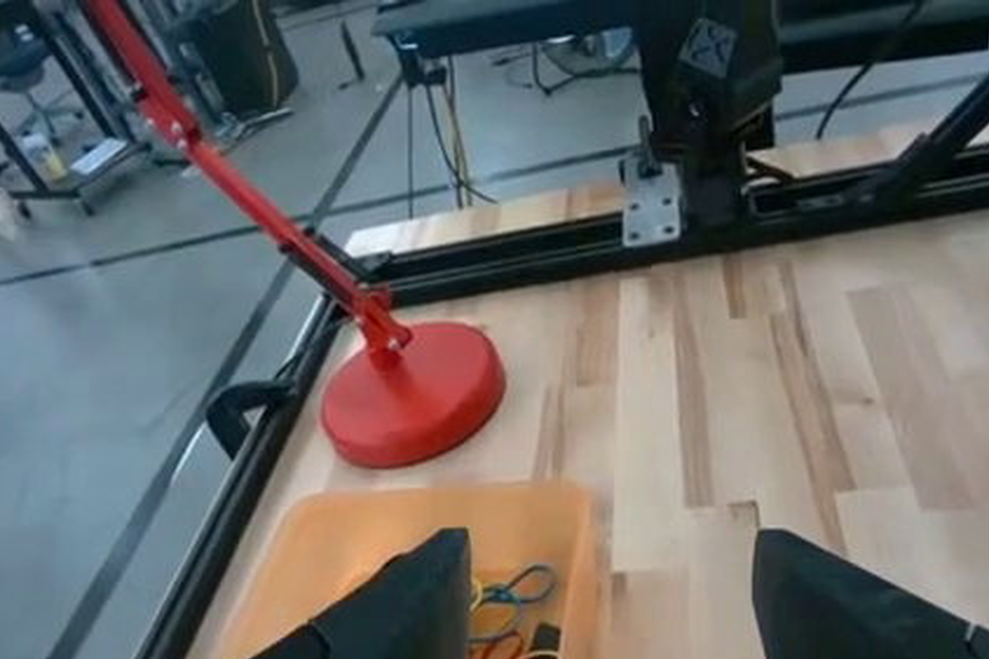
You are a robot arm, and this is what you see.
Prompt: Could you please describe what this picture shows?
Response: Two dark gripper fingers reach over a wooden tabletop that holds an orange container with colourful cords and a red stand with a round base, with a black metal frame along the table's edge and a grey floor beyond.

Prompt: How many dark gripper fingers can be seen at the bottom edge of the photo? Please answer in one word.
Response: Two

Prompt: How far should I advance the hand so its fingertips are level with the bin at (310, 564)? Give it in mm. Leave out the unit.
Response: 314

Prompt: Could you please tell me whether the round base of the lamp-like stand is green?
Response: No, the round base is red.

